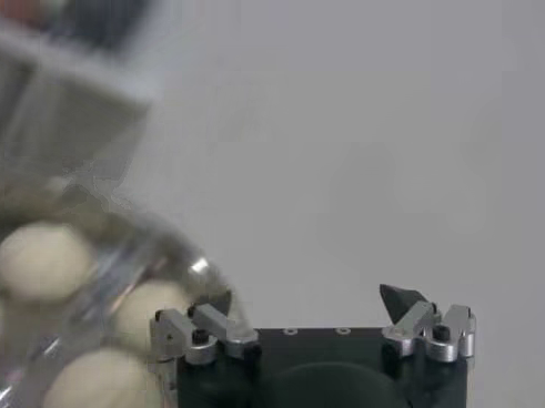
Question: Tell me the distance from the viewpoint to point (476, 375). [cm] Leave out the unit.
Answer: 39.2

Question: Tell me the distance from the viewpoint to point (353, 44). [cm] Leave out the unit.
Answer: 58.8

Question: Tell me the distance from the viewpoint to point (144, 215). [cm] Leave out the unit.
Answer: 41.8

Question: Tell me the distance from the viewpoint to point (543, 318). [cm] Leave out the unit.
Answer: 36.6

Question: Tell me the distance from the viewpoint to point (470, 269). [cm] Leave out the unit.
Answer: 41.7

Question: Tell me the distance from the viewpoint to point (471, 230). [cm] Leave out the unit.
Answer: 42.6

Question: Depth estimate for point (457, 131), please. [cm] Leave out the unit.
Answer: 45.9

